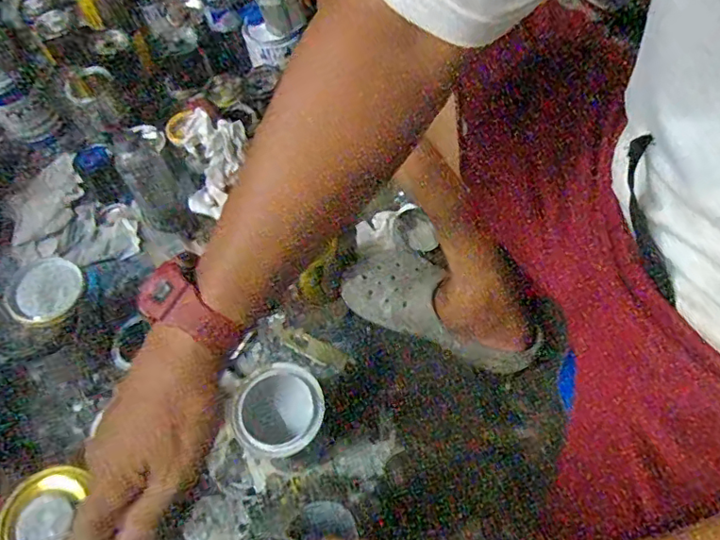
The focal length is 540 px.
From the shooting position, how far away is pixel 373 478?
2.273 ft

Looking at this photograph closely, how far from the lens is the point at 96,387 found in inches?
30.21

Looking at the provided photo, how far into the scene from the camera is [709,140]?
26.5 centimetres

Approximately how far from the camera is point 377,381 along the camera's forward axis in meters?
0.76

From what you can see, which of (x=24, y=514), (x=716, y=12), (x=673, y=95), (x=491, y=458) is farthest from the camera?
(x=491, y=458)

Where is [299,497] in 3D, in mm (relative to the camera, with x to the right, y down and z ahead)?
(-77, 290, 688)

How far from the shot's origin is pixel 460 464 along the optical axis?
0.67 metres

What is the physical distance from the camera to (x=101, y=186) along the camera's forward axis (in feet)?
2.98

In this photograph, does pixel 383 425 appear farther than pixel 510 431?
Yes

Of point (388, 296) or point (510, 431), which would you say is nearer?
point (510, 431)

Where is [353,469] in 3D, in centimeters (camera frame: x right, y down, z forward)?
(-0.8, 26.0, 70.3)

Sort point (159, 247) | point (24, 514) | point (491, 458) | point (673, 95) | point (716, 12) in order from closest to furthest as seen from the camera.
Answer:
1. point (716, 12)
2. point (673, 95)
3. point (24, 514)
4. point (491, 458)
5. point (159, 247)

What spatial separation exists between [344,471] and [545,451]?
0.25 meters

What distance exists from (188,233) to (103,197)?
0.18m

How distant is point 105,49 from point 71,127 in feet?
0.51

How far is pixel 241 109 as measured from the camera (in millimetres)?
891

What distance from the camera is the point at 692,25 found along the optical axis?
9.47 inches

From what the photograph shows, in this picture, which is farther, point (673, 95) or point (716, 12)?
point (673, 95)

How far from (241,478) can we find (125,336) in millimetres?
235

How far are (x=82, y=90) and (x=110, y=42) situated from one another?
0.342ft

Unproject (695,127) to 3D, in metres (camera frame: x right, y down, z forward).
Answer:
(0.167, -0.071, 0.269)

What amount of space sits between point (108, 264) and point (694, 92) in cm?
79.9

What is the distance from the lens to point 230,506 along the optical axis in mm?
677
